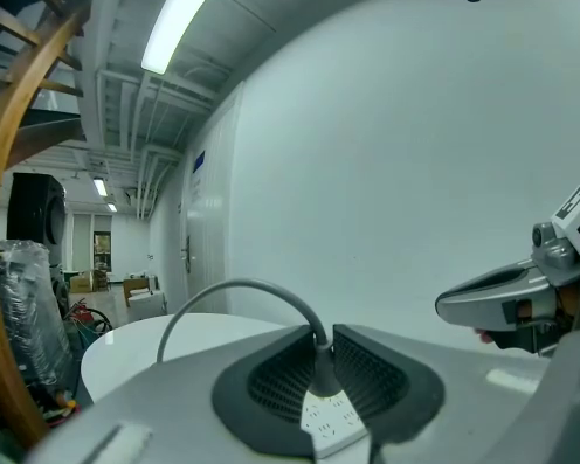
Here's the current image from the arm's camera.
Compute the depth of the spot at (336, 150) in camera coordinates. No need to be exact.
around 0.47 meters
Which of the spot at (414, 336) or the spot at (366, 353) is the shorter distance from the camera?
the spot at (366, 353)
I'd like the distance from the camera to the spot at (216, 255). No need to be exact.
around 1.02 meters
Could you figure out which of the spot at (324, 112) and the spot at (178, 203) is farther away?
the spot at (178, 203)
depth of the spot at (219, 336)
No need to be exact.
around 0.51 meters
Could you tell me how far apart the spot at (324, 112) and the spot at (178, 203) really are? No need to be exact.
around 1.92 meters
